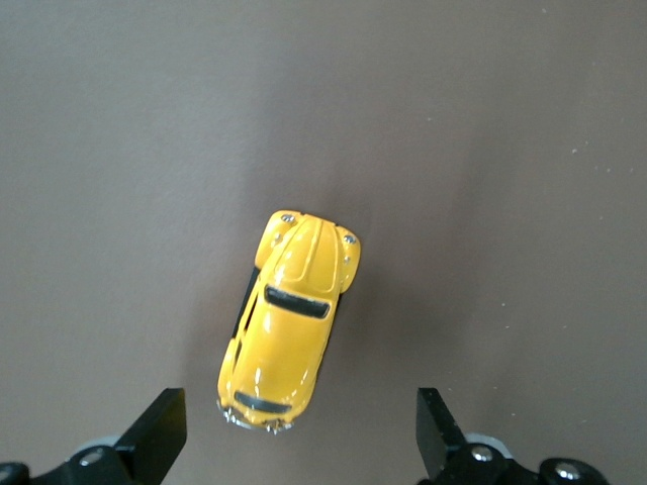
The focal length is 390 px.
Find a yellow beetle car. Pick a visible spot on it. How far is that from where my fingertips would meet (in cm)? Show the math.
Where the fingertips would meet: at (301, 395), depth ≈ 16.4 cm
Yellow beetle car: at (306, 262), depth ≈ 17.5 cm
Forward = object depth − fingertip depth = 17.5 − 16.4 = 1.1 cm
Right of the fingertips ≈ 0.2 cm
Down from the fingertips ≈ -5.5 cm
Straight-line distance = √(forward² + right² + down²) = √(1.1² + 0.2² + (-5.5)²) = 5.6 cm
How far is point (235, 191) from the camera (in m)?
0.194
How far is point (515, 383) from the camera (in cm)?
22.1
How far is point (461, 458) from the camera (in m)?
0.103
